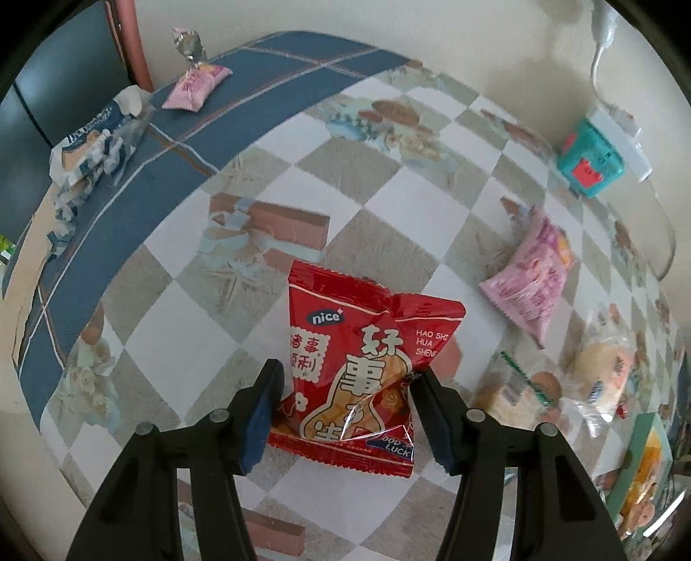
Input: Give me the range from the camera to the red crinkly peanut packet at column 359, row 367.
Output: Roughly 88 mm
Input: From this vantage point, how far off is the surface at column 438, row 216?
Output: Roughly 185 mm
Input: Quick check: how far is the surface at column 140, row 277 from the red crinkly peanut packet at column 359, row 367?
Output: Roughly 166 mm
Input: What's the straight distance from the surface at column 537, row 270 over to the surface at column 438, row 216?
Output: Roughly 84 mm
